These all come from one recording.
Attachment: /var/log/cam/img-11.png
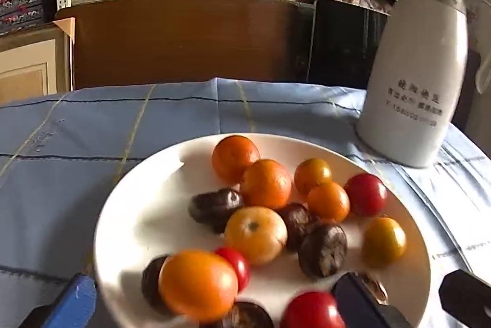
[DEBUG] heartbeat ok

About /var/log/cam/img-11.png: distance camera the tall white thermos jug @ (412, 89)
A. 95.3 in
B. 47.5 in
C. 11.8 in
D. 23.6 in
C
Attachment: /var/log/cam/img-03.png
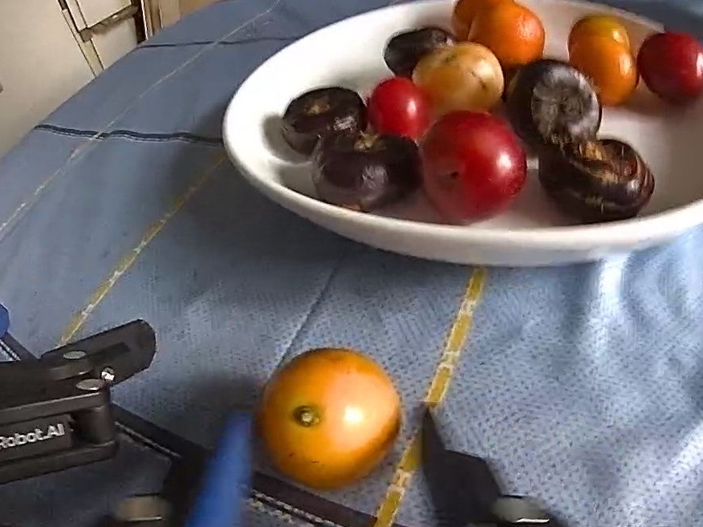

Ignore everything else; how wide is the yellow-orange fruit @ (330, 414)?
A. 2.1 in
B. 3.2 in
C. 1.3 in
C
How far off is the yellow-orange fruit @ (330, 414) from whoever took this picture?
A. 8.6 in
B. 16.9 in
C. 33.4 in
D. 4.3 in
D
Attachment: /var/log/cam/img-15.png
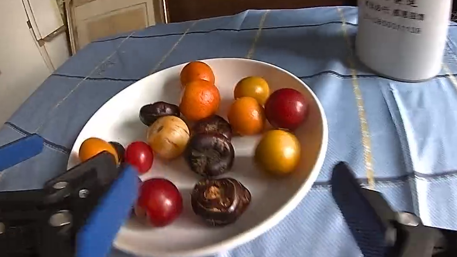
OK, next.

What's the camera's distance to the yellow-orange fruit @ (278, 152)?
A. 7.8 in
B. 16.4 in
A
